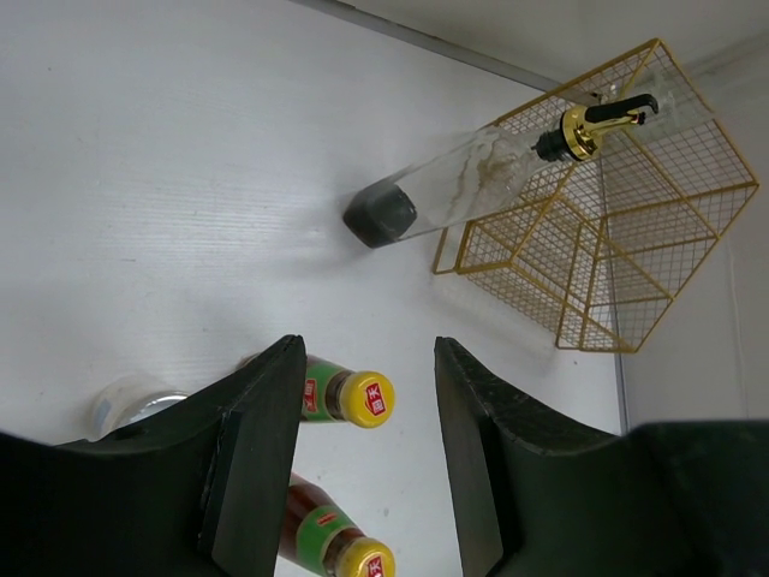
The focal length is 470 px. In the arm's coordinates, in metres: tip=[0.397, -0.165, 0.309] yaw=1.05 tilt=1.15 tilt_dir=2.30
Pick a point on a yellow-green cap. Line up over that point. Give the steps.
Yellow-green cap: pixel (367, 558)
Spot straight below the gripper: (178, 360)
Offset right in the image ≈ 0.071 m
Offset up in the image ≈ -0.113 m
Image right, in the arm's axes = (cos(yaw), sin(yaw)) = (cos(1.05), sin(1.05)) = (0.498, 0.867)
Image up, in the arm's axes = (-sin(yaw), cos(yaw)) = (-0.867, 0.498)
Move = offset right × image right + offset up × image up = 0.071 × (0.498, 0.867) + (-0.113) × (-0.867, 0.498) = (0.133, 0.005) m
Target = tip + move = (0.397, -0.165) + (0.133, 0.005) = (0.530, -0.160) m
Distance to move = √(0.133² + 0.005²) = 0.133 m
Lined up already (within 0.02 m)? 0.133 ≥ 0.02, so no
